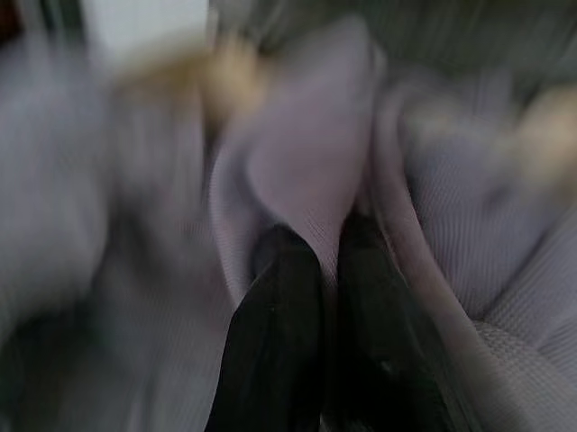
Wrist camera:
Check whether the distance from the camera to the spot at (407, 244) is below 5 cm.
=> No
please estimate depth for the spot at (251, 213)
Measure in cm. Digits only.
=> 8.5
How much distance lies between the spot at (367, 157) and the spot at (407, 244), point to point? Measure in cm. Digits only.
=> 2.7
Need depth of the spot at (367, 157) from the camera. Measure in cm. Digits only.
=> 9.8
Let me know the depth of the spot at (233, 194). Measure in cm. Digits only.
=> 8.9
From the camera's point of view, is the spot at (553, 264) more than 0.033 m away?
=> Yes
